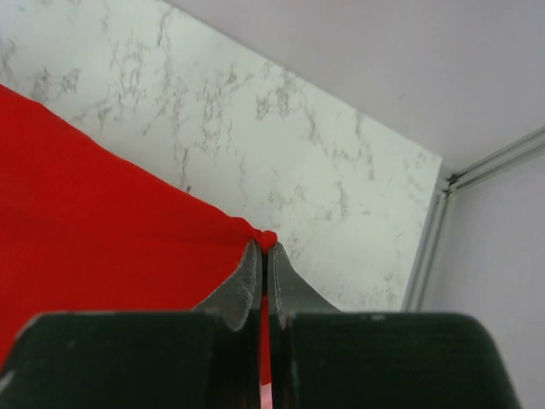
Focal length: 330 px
What depth would a depth sensor at the camera report for the surface at (192, 61) in metres? Just the number.
0.614
Who's farther from the camera here, the surface at (467, 371) or the surface at (353, 273)?
surface at (353, 273)
How far into the scene is the surface at (278, 198), counting from the camera in metres? Just the number.
0.567
If I'm looking through this camera, how far away is the surface at (542, 94) in metres? Just the number.
0.488
Estimate the distance between the camera and the surface at (377, 99). (Unit: metres) Just the number.
0.629
dist the surface at (192, 61) to the surface at (353, 273) in metres? Just the number.
0.477
Find the depth of the surface at (144, 43). (Unit: metres) Just the number.
0.603
Based on this photo, what's the distance between the surface at (278, 198) and the surface at (542, 94) in metres? Just the number.
0.428
